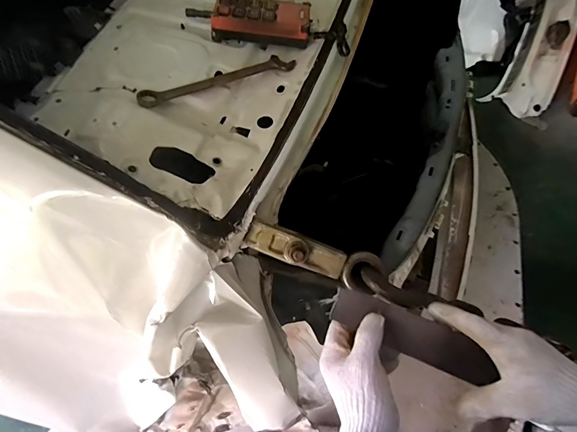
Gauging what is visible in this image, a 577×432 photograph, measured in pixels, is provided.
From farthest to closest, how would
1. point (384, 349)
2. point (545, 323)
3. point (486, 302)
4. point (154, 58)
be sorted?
point (545, 323) → point (486, 302) → point (154, 58) → point (384, 349)

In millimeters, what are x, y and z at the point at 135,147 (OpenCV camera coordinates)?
(-199, -89, 468)

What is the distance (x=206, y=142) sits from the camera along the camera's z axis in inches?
20.05

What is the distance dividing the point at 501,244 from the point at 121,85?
1.67 meters

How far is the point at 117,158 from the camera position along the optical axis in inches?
17.88

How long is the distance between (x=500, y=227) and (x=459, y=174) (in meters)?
0.67

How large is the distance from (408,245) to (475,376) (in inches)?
18.98

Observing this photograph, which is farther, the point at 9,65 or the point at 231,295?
the point at 9,65

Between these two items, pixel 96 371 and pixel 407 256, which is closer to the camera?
pixel 96 371

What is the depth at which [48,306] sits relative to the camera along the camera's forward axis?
46.9 centimetres

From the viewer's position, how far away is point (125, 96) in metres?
0.51

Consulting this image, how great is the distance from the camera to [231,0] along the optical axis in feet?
1.94

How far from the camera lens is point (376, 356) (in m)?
0.39

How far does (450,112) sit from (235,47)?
69.9 centimetres

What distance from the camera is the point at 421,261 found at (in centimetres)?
119.5

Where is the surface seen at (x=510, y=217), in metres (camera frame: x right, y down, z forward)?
(1.039, 0.008, 1.684)

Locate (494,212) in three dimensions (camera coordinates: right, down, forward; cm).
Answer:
(97.2, -1.6, 169.9)

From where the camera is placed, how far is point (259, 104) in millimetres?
563

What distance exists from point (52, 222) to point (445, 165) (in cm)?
86.3

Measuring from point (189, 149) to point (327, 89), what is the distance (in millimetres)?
260

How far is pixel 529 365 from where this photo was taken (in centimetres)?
35.5

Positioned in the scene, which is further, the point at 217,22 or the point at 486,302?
the point at 486,302

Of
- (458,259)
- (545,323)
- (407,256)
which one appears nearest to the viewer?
(407,256)
